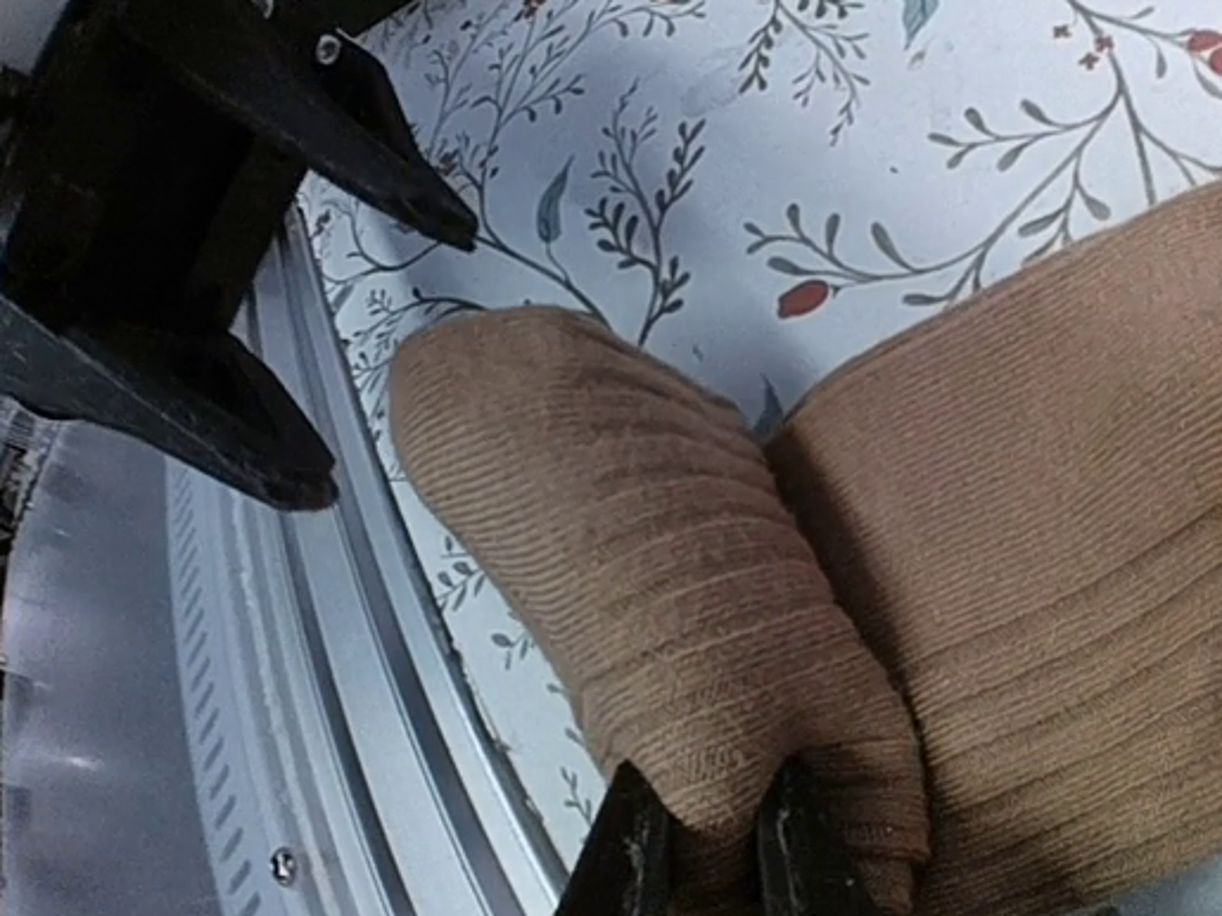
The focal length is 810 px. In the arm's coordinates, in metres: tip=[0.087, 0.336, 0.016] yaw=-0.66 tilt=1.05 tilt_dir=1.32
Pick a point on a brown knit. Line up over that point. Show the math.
Brown knit: pixel (1133, 511)
Going straight down, the gripper lands at: (717, 790)
Offset right in the image: about 0.054 m
Offset up in the image: about 0.028 m
Image right, in the arm's axes = (cos(yaw), sin(yaw)) = (cos(-0.66), sin(-0.66)) = (0.790, -0.613)
Image up, in the arm's axes = (-sin(yaw), cos(yaw)) = (0.613, 0.790)
Move = offset right * image right + offset up * image up = 0.054 * (0.790, -0.613) + 0.028 * (0.613, 0.790) = (0.060, -0.011) m
Target = tip + move = (0.087, 0.336) + (0.060, -0.011) = (0.147, 0.325) m
Distance to move = sqrt(0.060^2 + (-0.011)^2) = 0.061 m
Already lined up (within 0.02 m)? 0.061 >= 0.02, so no
